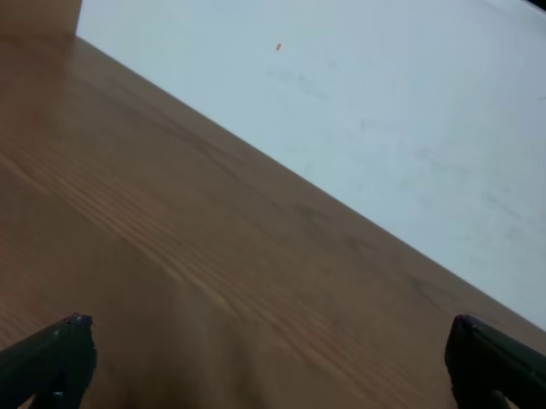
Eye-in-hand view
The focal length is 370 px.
What's farther from the viewpoint: pixel [107, 160] or pixel [266, 356]?
(a) pixel [107, 160]
(b) pixel [266, 356]
(a)

Find out if pixel [75, 32] is farther than 10 inches from the camera
(a) Yes
(b) No
(a)

Between pixel [510, 63] and pixel [18, 147], which is further from where the shot was taken?
(a) pixel [510, 63]
(b) pixel [18, 147]
(a)

I wonder if pixel [217, 387] is further away from the camera than pixel [507, 310].
(a) Yes
(b) No
(b)

